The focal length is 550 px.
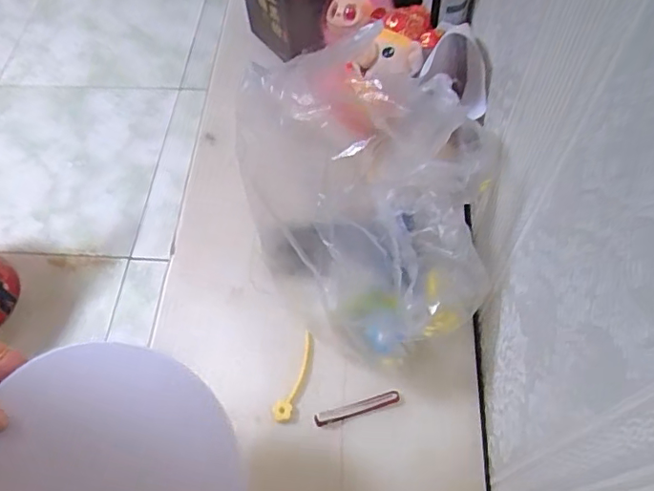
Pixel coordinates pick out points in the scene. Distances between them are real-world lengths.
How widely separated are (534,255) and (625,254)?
144mm

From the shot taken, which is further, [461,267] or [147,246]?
[147,246]

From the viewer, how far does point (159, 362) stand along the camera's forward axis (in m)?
0.384

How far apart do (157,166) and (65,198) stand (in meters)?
0.223

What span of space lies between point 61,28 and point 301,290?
135.8cm

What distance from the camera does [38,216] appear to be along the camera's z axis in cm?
125.0

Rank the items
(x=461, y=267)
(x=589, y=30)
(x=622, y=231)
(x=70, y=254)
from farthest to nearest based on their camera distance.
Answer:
(x=70, y=254), (x=461, y=267), (x=589, y=30), (x=622, y=231)

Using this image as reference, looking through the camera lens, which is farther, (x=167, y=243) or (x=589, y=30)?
(x=167, y=243)

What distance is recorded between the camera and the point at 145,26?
59.15 inches

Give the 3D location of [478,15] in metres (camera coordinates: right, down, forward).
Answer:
(0.172, -0.260, 0.618)

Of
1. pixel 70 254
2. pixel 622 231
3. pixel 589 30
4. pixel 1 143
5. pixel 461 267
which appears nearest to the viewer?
pixel 622 231

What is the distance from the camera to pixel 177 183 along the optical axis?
4.111 feet

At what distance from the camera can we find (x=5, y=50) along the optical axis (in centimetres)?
152.6

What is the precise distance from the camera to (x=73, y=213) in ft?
4.074

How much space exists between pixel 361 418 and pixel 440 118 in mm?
281

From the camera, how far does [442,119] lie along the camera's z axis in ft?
1.309

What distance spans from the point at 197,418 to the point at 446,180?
28.4 centimetres

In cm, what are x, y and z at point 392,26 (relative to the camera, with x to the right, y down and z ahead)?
(6.8, -22.6, 56.2)

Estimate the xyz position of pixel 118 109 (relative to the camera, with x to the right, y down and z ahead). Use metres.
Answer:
(-0.519, -0.340, 1.360)

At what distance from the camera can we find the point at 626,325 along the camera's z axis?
24.1 cm

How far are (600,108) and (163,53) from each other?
1.348 m

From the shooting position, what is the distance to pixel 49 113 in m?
1.413

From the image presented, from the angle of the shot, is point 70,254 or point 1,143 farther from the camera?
point 1,143
